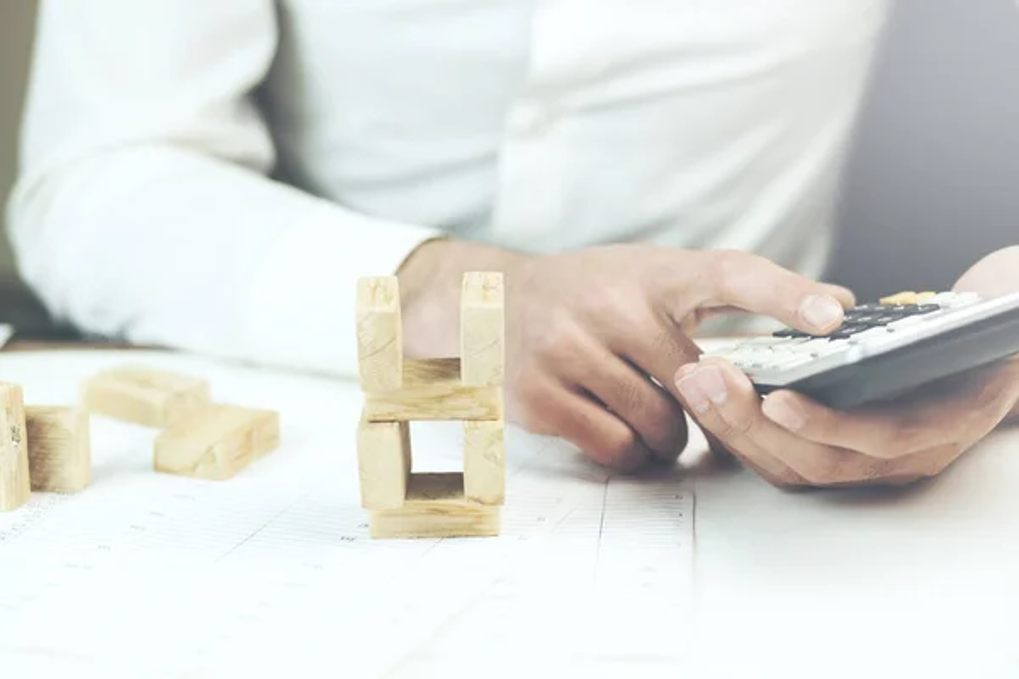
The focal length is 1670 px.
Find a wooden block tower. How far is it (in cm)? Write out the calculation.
Location: (432, 401)
Endpoints: (432, 537), (466, 275)
Size in pixels = √((466 − 432)² + (537 − 275)²) = 264 px
Physical size ≈ 9.1 cm
Depth = focal length × physical size ÷ size in pixels = 1670 × 9.1 ÷ 264 = 57.6 cm
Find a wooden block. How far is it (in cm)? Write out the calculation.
Location: (433, 396)
Endpoints: (365, 398), (501, 394)
Size in pixels = √((501 − 365)² + (398 − 394)²) = 136 px
Physical size ≈ 4.7 cm
Depth = focal length × physical size ÷ size in pixels = 1670 × 4.7 ÷ 136 = 57.7 cm
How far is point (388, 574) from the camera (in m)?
0.560
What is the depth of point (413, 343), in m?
0.747
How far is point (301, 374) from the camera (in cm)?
81.9
